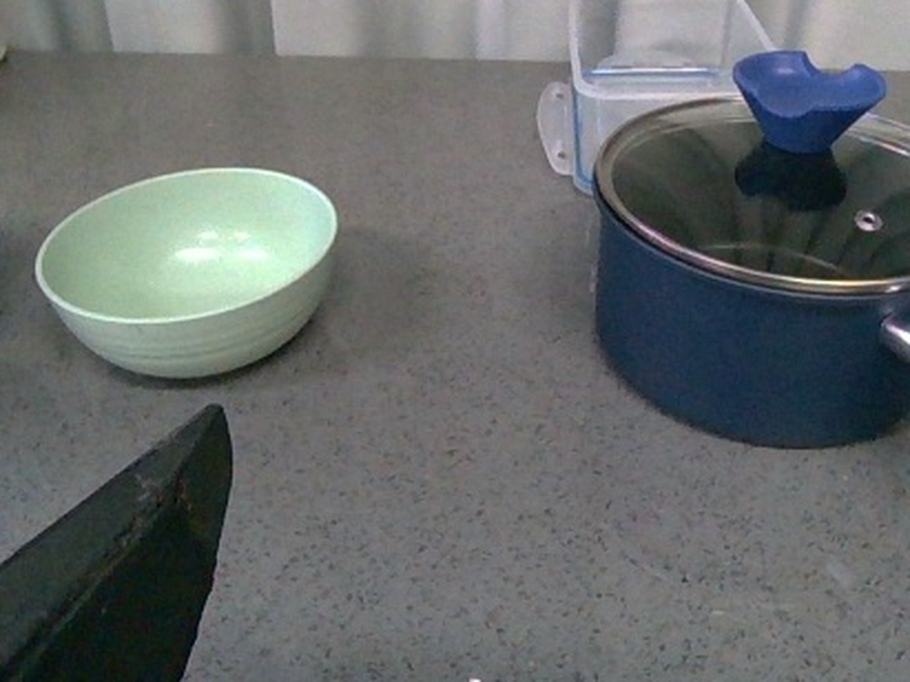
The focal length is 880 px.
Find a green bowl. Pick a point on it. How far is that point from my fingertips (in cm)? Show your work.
Where the fingertips would meet: pixel (572, 430), depth ≈ 10.0 cm
Green bowl: pixel (184, 275), depth ≈ 45.9 cm
Ahead = object depth - fingertip depth = 45.9 - 10.0 = 35.9 cm
Right of the fingertips ≈ -17.4 cm
Down from the fingertips ≈ 0.0 cm
Straight-line distance = √(ahead² + right² + down²) = √(35.9² + (-17.4)² + 0.0²) = 39.9 cm
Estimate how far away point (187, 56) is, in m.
0.781
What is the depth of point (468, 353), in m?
0.421
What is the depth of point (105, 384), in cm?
40.3
